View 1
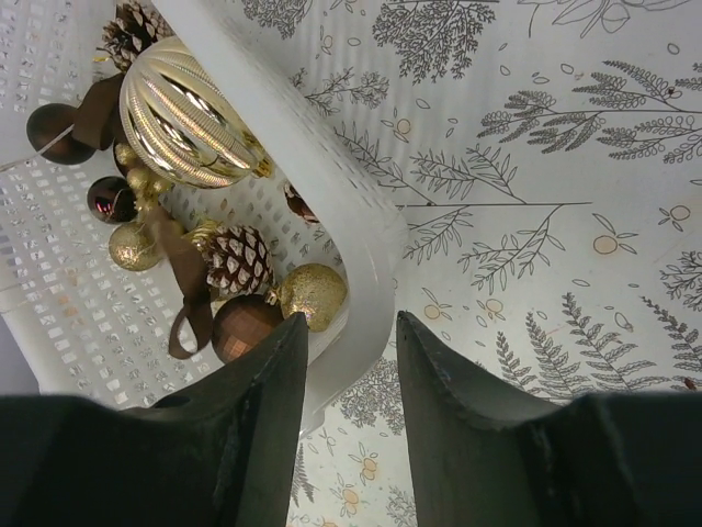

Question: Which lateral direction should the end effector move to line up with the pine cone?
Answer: left

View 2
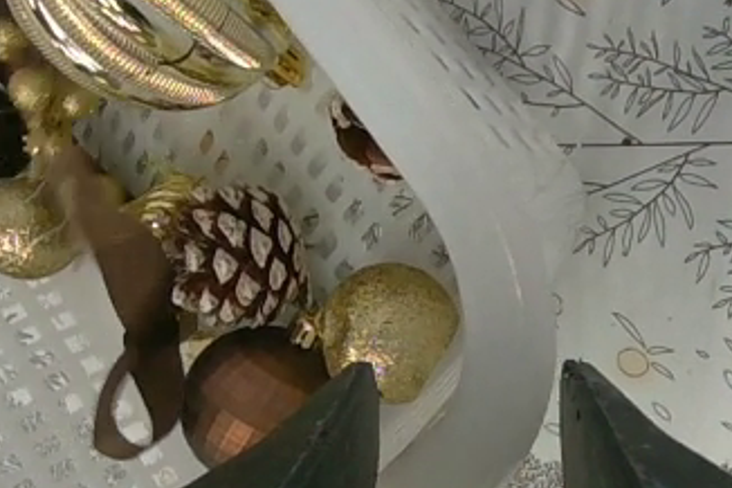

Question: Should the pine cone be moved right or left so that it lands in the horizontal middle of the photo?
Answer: right

